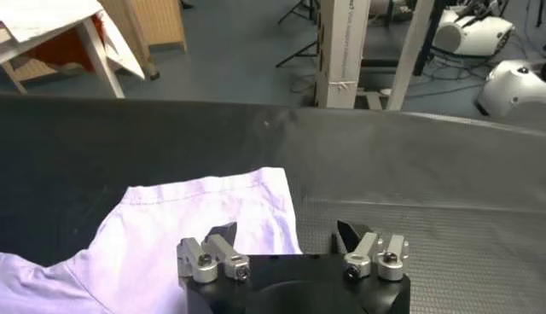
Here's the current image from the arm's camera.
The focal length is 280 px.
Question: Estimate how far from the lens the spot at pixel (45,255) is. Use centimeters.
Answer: That's 22.1 centimeters.

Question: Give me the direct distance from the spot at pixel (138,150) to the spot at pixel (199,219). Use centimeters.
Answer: I'd say 12.5 centimeters.

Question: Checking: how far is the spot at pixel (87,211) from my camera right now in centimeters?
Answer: Roughly 25.0 centimeters.

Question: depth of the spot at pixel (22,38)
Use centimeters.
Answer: Estimated at 68.4 centimeters.

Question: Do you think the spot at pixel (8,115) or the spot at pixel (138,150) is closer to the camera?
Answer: The nearer one is the spot at pixel (138,150).

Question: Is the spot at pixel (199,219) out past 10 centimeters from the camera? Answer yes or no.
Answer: yes

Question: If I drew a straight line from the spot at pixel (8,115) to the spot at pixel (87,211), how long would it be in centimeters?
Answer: 24.8 centimeters

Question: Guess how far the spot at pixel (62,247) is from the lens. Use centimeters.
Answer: Roughly 22.4 centimeters from the viewpoint.

